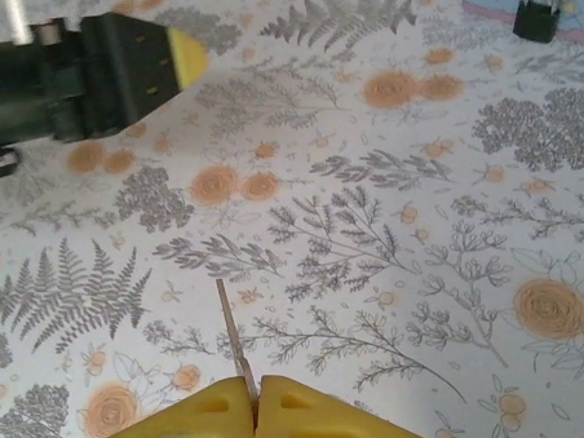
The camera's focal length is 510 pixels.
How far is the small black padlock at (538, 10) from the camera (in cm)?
40.1
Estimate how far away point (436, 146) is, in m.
0.393
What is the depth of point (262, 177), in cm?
42.2
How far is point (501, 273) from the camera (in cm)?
32.6
